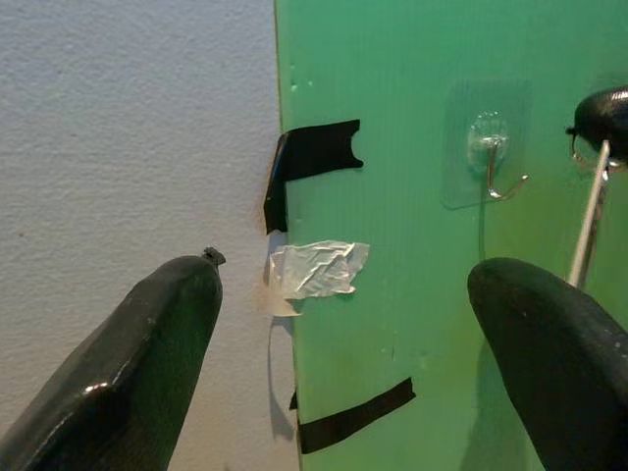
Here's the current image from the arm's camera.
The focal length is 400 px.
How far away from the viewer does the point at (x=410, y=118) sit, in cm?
17.7 centimetres
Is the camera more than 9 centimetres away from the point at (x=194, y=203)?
yes
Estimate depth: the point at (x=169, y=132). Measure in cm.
14.4 centimetres
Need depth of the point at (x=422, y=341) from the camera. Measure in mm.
224 millimetres
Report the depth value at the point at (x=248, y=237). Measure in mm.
166 millimetres
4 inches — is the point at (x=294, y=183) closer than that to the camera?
no
